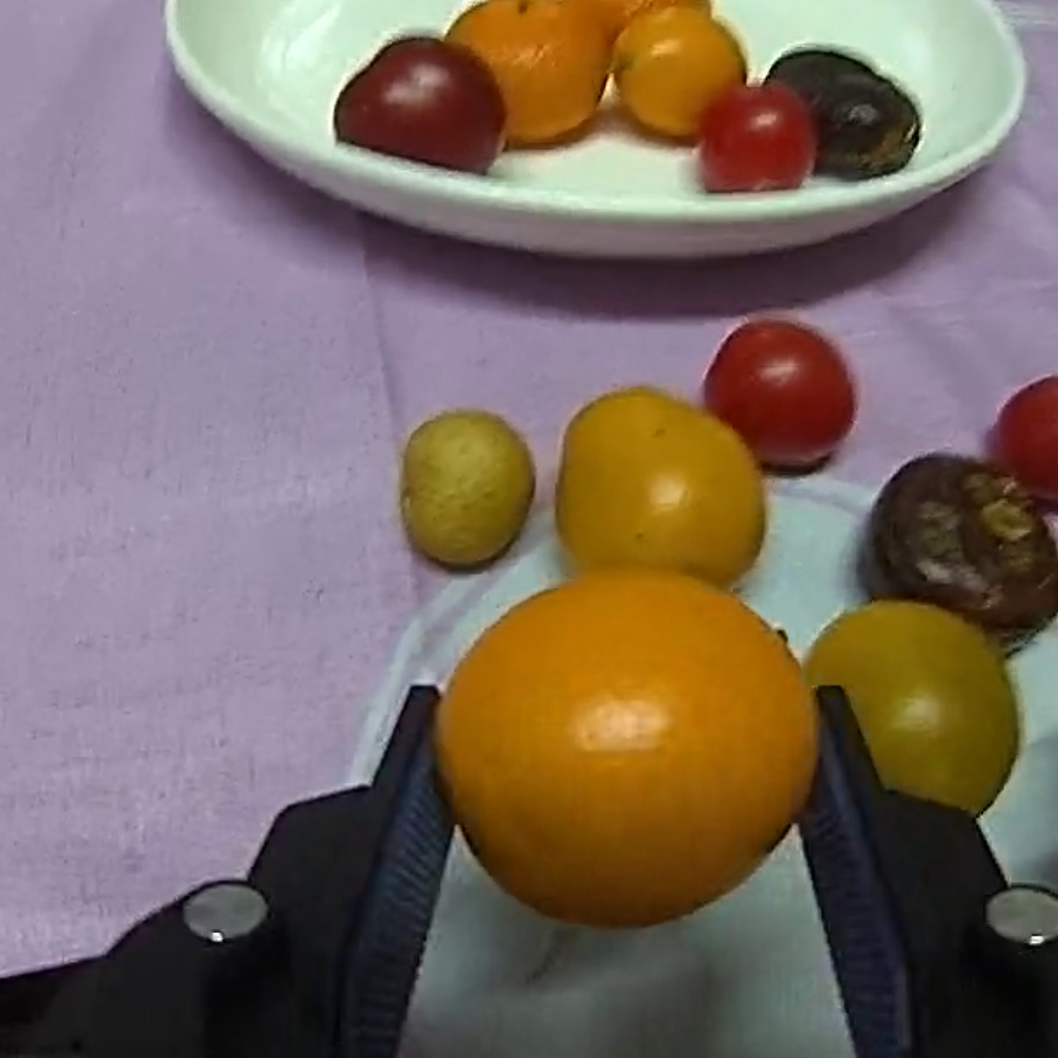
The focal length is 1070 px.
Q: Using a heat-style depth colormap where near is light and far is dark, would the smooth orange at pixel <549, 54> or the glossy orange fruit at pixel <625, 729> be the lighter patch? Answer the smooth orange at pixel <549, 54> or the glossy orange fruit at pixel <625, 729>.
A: the glossy orange fruit
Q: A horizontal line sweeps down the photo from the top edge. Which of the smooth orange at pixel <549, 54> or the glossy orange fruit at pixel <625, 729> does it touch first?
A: the smooth orange
